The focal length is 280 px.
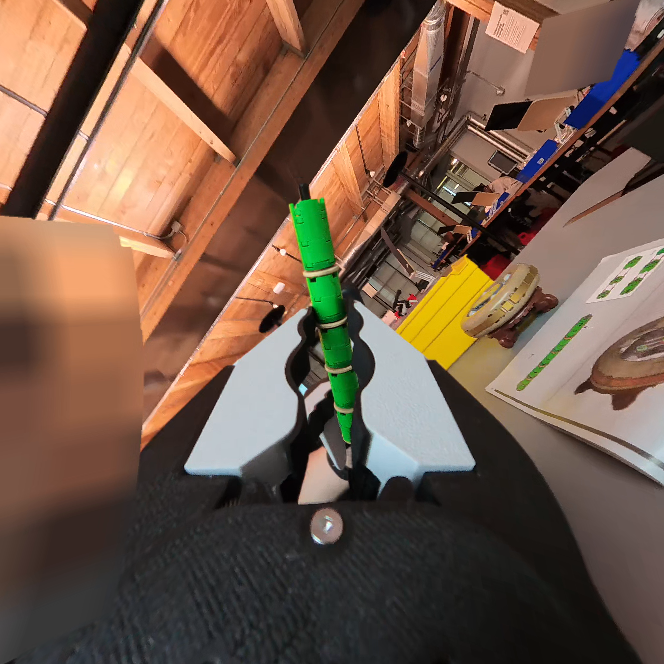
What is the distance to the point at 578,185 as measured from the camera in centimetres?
249.0

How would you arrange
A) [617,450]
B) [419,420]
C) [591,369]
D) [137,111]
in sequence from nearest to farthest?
[419,420] → [617,450] → [591,369] → [137,111]

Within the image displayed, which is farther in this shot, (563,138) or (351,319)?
(563,138)

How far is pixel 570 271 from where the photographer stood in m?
0.331

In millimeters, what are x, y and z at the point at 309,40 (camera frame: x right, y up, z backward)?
(-228, 2932, -2800)

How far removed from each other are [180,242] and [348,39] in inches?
109.09

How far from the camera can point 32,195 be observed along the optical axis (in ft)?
5.586

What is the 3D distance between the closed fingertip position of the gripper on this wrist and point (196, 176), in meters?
3.657

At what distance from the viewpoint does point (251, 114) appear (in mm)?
2979

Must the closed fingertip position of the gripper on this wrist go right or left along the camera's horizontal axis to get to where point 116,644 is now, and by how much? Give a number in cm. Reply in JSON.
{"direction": "left", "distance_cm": 2.8}

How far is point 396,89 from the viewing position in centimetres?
428.3

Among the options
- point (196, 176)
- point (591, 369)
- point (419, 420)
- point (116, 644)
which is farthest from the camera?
point (196, 176)

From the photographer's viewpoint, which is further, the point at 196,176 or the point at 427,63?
the point at 427,63

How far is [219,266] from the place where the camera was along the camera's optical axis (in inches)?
131.53

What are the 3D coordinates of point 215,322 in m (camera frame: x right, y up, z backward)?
(-1.548, 0.122, -3.695)

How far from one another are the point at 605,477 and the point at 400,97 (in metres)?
6.423

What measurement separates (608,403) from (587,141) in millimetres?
2531

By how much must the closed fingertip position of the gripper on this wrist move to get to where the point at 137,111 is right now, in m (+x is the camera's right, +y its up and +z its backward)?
(-1.543, 1.743, -2.062)

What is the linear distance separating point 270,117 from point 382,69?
4.030 ft

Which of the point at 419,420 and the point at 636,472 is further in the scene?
the point at 636,472

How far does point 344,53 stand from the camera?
9.408 ft

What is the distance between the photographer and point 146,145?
2434 mm

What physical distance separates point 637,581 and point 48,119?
258.6 centimetres

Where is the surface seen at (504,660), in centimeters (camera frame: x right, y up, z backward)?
(2.3, -4.4, -3.7)

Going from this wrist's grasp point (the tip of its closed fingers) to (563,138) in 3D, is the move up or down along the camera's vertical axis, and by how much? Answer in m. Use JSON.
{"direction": "up", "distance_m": 1.331}

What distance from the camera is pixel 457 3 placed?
2.605m
